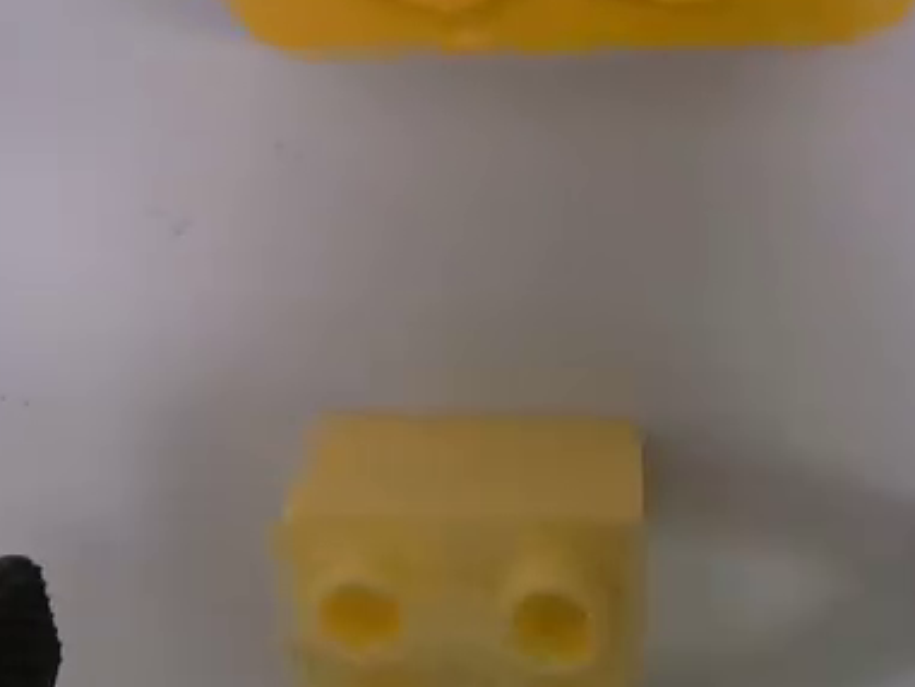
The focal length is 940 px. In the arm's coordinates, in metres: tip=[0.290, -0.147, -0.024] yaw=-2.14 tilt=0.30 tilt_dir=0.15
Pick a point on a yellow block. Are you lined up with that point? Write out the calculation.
Yellow block: pixel (462, 505)
Spot straight below the gripper: (505, 601)
Error right in the picture ≈ -0.002 m
Error up in the picture ≈ 0.016 m
Picture right, in the arm's axes = (cos(yaw), sin(yaw)) = (cos(-2.14), sin(-2.14)) = (-0.539, -0.842)
Picture up, in the arm's axes = (-sin(yaw), cos(yaw)) = (0.842, -0.539)
Move = error right × picture right + error up × picture up = -0.002 × (-0.539, -0.842) + 0.016 × (0.842, -0.539) = (0.015, -0.007) m
Target = tip + move = (0.290, -0.147) + (0.015, -0.007) = (0.305, -0.154) m
Length of the move = √(0.015² + (-0.007)²) = 0.017 m
Lined up (within 0.02 m)? 0.017 < 0.02, so yes
